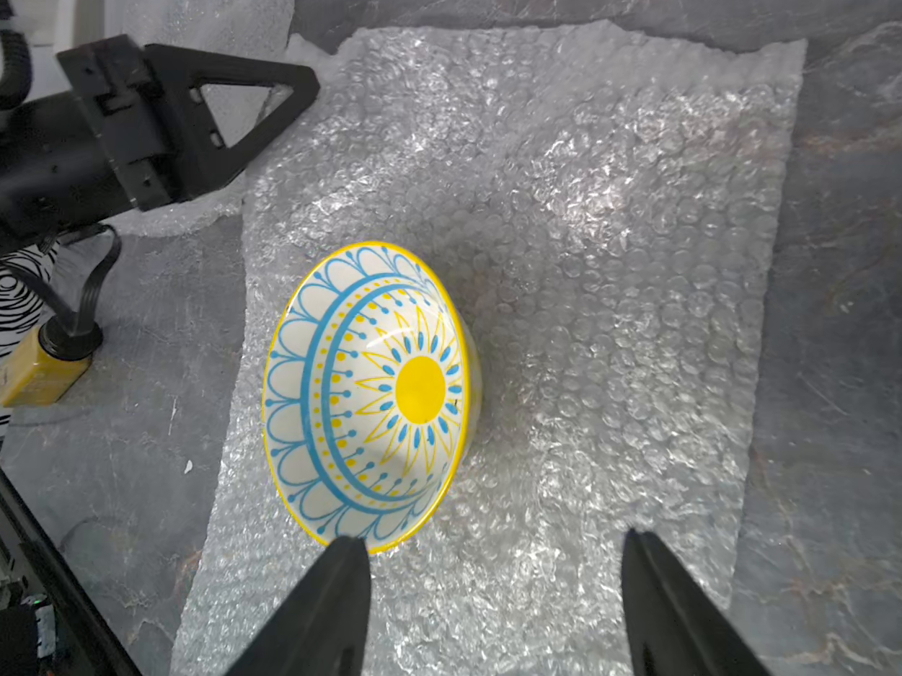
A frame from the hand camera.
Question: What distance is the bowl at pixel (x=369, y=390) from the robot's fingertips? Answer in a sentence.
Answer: The distance separating the bowl at pixel (x=369, y=390) from the fingertips is 16.8 cm.

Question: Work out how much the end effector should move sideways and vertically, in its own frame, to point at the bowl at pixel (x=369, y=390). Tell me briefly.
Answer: Move 6.7 cm left and 7.1 cm down.

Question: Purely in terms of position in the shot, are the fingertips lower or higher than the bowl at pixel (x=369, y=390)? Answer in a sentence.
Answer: The fingertips are lower in the shot.

